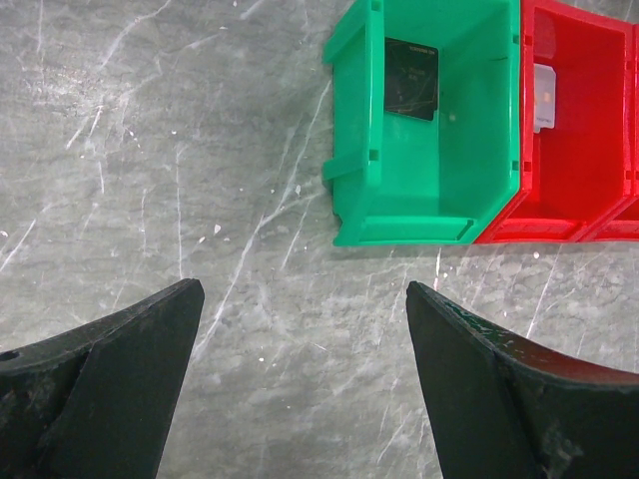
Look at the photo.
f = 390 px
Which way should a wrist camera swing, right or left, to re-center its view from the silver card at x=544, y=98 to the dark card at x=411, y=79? Left.
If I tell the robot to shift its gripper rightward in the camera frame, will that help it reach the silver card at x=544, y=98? Yes.
